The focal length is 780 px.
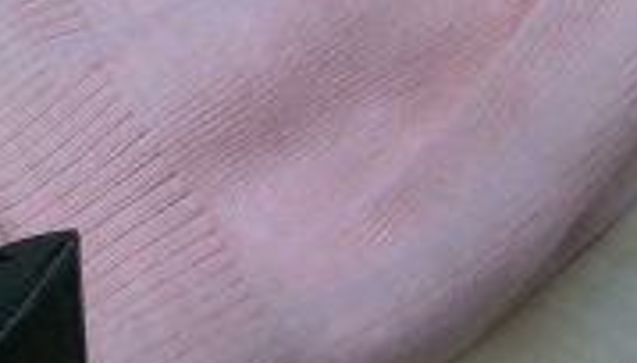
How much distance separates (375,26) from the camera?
16.5 cm

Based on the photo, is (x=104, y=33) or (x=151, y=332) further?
(x=104, y=33)

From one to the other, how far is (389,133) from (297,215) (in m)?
0.026

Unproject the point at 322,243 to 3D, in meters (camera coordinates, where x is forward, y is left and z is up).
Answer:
(0.154, -0.001, -0.013)

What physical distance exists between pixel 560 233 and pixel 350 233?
0.039 meters

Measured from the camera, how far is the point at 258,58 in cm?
16.4

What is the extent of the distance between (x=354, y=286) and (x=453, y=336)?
0.067 ft

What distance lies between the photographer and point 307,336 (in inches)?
5.23

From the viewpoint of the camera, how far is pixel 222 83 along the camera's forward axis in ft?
0.535

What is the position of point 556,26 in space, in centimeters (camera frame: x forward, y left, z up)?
(14.9, -4.5, 2.9)

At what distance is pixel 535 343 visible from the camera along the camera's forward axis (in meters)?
0.152

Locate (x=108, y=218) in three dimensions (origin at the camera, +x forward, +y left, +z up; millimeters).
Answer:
(162, 45, -8)

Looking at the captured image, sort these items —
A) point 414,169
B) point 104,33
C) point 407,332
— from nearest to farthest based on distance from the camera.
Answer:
point 407,332 → point 414,169 → point 104,33

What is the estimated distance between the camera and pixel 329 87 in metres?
0.165

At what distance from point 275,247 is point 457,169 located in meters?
0.039

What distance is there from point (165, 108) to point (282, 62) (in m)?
0.027

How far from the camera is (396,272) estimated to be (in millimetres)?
139

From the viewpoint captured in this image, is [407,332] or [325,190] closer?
[407,332]

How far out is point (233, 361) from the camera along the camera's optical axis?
0.445ft

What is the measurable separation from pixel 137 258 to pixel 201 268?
0.014 meters

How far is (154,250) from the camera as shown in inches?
6.27

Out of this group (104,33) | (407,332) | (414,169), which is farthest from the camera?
(104,33)

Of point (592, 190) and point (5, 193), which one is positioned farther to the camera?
point (5, 193)
